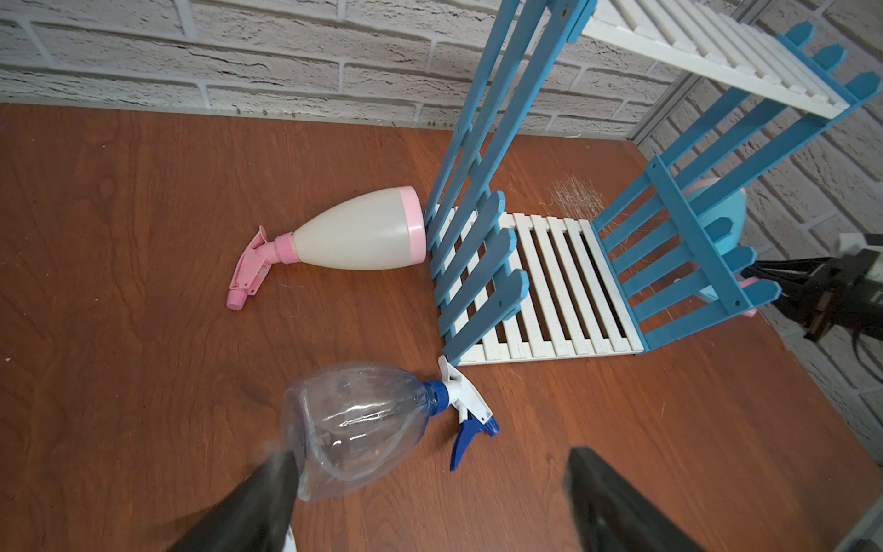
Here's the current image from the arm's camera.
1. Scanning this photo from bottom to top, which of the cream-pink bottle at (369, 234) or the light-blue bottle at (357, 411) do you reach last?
The cream-pink bottle
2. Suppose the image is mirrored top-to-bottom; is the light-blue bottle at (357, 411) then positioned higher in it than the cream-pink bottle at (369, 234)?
Yes
